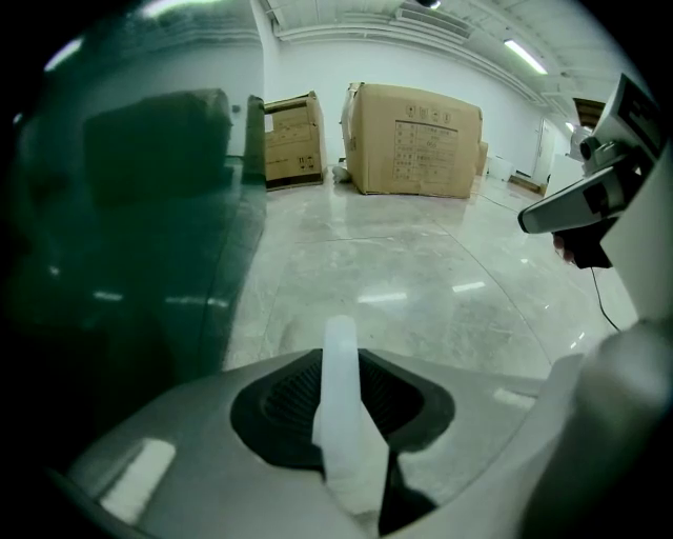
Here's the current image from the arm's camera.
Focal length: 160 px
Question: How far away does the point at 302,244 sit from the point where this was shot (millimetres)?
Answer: 347 mm

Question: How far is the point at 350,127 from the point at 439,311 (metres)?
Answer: 0.800 m

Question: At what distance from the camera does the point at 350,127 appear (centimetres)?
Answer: 56.6 cm

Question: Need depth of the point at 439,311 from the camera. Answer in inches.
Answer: 7.7 in

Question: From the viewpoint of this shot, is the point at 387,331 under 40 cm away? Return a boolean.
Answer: true

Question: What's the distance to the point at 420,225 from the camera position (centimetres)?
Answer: 39.3 cm

